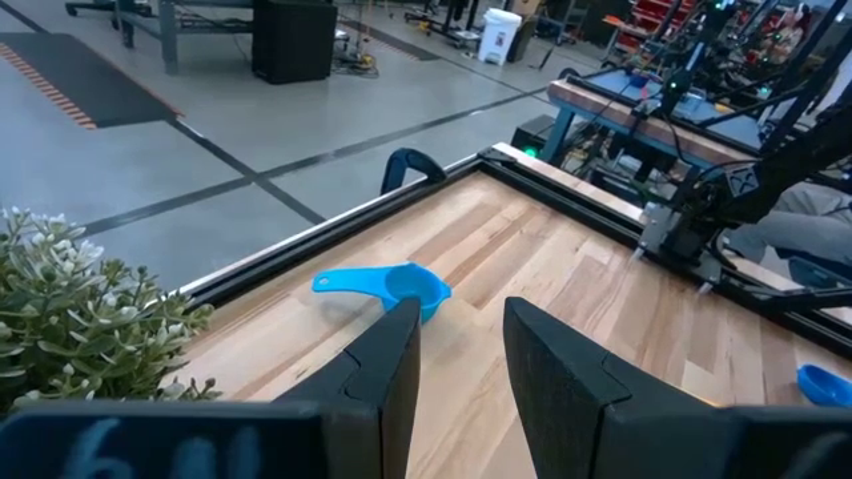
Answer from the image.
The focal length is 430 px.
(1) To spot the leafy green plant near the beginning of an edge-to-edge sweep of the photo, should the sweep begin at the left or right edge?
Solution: left
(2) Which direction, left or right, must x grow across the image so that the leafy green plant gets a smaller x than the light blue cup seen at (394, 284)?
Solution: right
